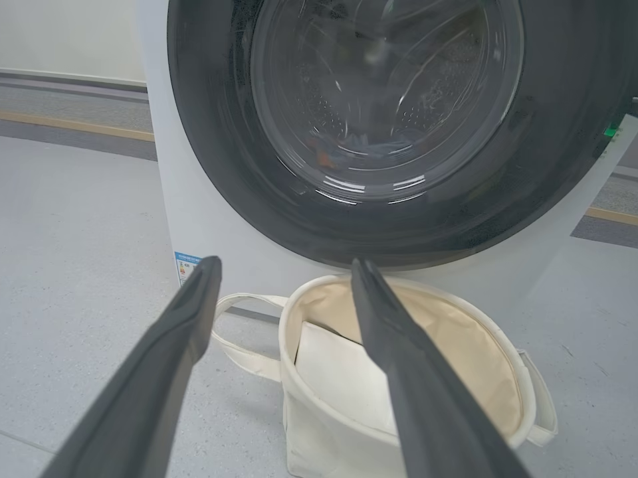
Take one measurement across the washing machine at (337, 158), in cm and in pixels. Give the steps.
Physical size ≈ 60.2 cm
Opposite edges: (157, 158), (619, 158)
Size in the image = 619 - 157 = 462 px
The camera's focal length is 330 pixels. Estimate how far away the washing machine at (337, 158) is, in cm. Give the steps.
Depth = focal length · physical size / size in the image = 330 · 60.2 / 462 = 43.0 cm
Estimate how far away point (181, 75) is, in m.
0.38
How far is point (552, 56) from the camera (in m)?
0.30
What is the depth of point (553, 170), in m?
0.35
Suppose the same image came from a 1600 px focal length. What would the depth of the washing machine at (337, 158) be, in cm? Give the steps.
Depth = focal length · physical size / size in the image = 1600 · 60.2 / 462 = 208.5 cm
